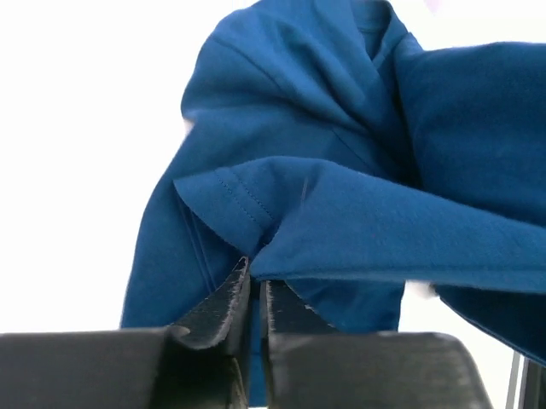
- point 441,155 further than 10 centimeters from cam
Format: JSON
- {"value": true}
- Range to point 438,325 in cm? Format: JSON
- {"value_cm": 24.8}
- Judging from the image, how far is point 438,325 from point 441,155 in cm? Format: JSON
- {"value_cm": 14.3}
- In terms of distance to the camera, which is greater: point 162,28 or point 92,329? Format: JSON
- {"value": "point 162,28"}
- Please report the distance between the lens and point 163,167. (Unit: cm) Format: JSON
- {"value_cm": 15.9}
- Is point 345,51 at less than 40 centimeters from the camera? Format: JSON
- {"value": true}
